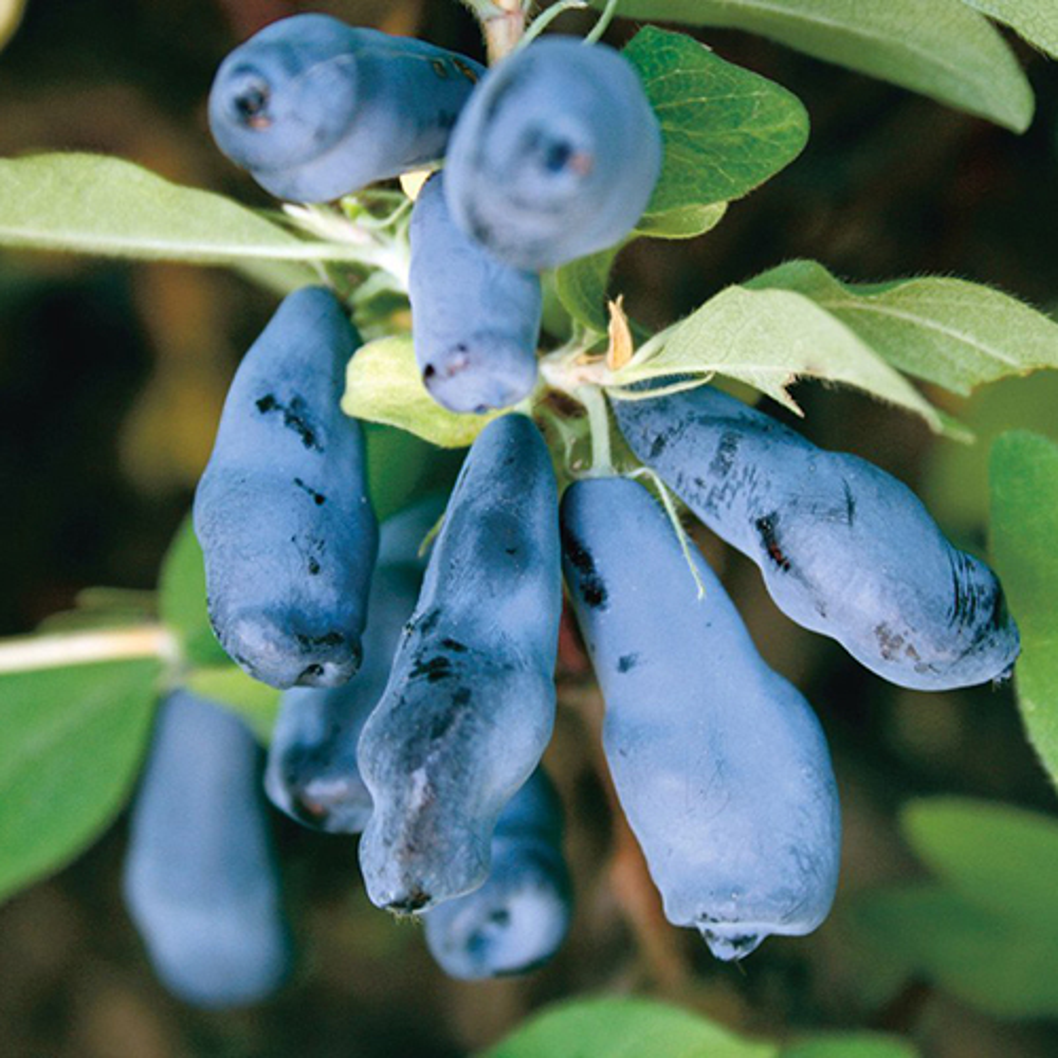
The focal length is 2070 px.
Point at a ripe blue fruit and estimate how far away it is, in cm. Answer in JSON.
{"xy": [466, 678], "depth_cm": 10.3}
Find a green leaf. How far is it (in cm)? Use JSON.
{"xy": [773, 350], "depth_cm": 10.4}
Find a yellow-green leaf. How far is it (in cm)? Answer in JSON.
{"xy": [403, 396], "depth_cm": 12.0}
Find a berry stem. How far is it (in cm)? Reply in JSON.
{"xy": [597, 430], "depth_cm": 11.7}
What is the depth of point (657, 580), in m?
0.11
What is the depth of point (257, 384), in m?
0.12
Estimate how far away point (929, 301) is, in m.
0.12
